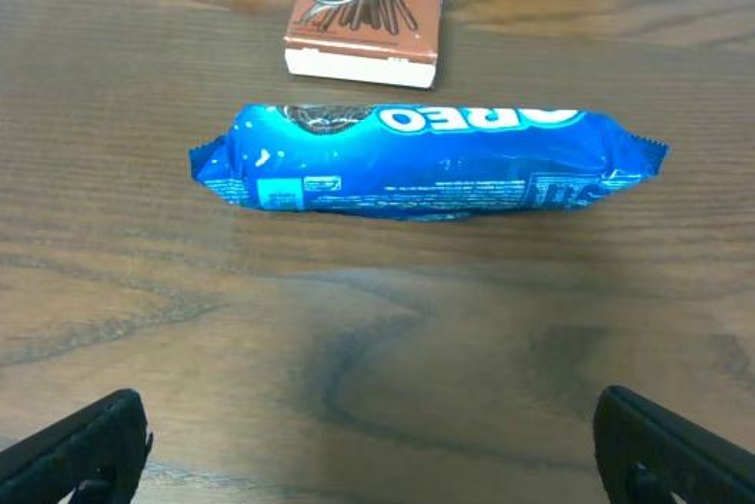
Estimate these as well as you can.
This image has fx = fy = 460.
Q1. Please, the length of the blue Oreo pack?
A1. About 175 mm.

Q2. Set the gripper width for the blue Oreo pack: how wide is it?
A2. About 47 mm.

